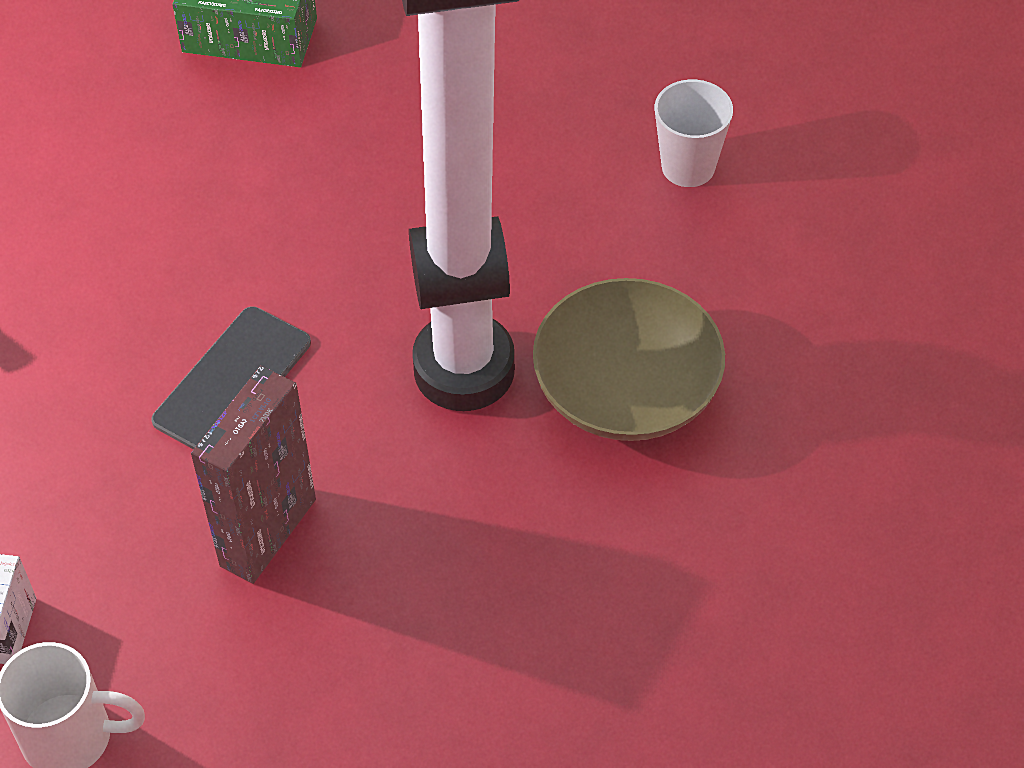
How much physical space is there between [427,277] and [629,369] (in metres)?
0.25

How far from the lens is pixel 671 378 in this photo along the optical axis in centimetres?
187.0

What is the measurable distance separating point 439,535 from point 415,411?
132mm

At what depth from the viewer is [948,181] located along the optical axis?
6.584 feet

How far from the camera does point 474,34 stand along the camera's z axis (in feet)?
4.62

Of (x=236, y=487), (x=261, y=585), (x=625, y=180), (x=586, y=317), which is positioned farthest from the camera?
(x=625, y=180)

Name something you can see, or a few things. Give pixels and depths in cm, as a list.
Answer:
- cup [691, 130]: 201.5 cm
- phone [229, 372]: 187.4 cm

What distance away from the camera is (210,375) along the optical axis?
1873 millimetres

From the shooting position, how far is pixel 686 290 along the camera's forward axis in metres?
1.93

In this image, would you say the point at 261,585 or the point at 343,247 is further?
the point at 343,247

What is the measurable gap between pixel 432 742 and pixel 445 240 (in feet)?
1.34

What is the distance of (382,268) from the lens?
195.2 cm

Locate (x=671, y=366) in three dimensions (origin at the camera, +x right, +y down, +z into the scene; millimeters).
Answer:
(146, -16, 1877)

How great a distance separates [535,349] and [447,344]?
0.08 m

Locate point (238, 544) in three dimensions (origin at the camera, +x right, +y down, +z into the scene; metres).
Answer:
(-0.228, 0.134, 1.708)

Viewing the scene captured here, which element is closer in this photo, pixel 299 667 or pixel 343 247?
pixel 299 667

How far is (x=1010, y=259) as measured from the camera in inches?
76.80

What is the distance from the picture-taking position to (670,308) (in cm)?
188.3
